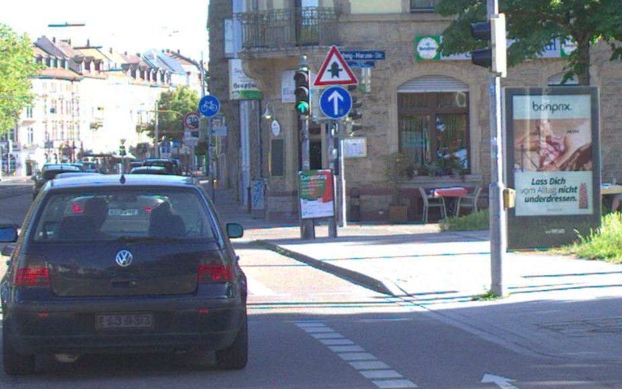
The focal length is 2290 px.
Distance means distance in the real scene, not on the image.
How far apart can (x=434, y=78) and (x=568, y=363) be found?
40.4 m

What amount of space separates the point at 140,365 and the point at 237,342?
0.66 metres

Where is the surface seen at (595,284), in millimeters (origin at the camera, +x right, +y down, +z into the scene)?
(3179, 994, 25554)

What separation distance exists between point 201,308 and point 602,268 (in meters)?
14.3

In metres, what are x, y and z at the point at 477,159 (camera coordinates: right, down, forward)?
(4.40, -0.93, 60.81)

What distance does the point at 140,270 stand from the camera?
14876 millimetres

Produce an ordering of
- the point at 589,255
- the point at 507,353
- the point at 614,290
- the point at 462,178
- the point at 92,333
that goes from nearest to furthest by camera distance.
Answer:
the point at 92,333
the point at 507,353
the point at 614,290
the point at 589,255
the point at 462,178

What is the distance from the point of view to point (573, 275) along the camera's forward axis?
27599mm

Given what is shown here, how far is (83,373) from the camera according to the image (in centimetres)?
1530

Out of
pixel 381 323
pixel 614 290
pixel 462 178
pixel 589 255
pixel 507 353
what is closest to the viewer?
pixel 507 353

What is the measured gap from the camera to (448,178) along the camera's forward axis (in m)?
57.2

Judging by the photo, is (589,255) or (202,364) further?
(589,255)

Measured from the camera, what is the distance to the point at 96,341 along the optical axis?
49.5 feet

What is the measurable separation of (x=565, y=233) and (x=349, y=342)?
14.2 meters

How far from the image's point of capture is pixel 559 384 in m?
15.2

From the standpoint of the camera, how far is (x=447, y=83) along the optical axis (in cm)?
5729

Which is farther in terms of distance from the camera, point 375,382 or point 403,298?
point 403,298

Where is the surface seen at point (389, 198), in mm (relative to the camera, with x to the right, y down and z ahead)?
(1943, 114, 57075)

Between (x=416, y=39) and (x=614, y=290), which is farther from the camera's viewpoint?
(x=416, y=39)

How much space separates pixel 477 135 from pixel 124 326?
46.2 metres

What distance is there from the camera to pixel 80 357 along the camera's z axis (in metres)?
15.2

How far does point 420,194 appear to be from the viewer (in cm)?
5696

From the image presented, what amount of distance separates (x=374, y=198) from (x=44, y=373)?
41.8m
